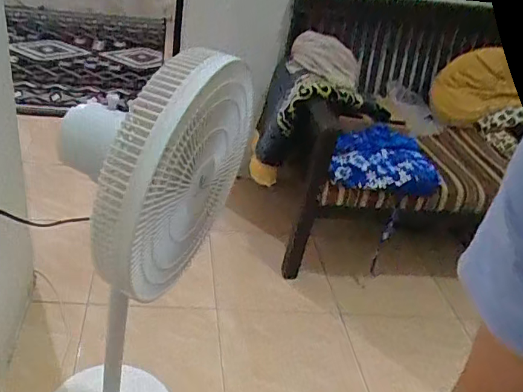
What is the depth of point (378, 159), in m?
1.399
